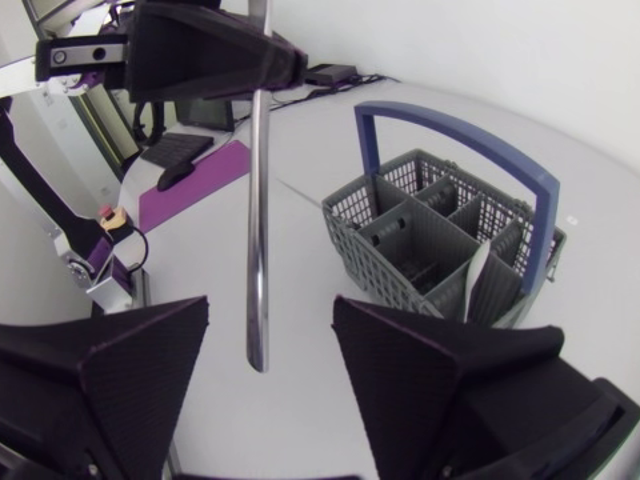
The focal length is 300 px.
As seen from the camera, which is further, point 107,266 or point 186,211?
point 186,211

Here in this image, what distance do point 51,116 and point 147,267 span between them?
99.16 inches

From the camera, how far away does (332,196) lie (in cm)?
33.3

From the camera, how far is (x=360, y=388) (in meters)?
0.096

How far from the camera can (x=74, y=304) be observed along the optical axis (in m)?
1.523

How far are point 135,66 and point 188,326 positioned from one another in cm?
11.1

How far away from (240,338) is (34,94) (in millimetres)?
2894

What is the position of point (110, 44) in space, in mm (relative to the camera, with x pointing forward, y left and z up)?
(93, 94, 91)

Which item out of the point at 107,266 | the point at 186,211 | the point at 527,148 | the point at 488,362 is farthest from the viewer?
the point at 186,211

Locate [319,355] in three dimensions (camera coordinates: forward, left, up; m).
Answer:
(0.329, -0.002, -0.131)

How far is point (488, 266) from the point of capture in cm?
23.2

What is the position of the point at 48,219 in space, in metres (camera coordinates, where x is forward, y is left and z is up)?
(0.294, 0.370, 0.024)

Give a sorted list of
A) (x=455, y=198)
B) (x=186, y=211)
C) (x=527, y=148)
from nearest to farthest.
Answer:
(x=455, y=198) → (x=527, y=148) → (x=186, y=211)

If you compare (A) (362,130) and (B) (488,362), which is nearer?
(B) (488,362)

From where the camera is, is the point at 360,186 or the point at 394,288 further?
the point at 360,186

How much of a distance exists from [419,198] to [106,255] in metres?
0.446

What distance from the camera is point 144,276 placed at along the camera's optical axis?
0.487 m

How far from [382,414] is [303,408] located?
9.59 inches

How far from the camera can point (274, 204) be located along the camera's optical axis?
22.27 inches

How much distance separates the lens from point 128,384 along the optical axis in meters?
0.051

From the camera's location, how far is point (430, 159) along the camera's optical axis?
0.346 meters

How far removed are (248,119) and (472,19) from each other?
0.802 m

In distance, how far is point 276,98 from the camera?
3.600 feet
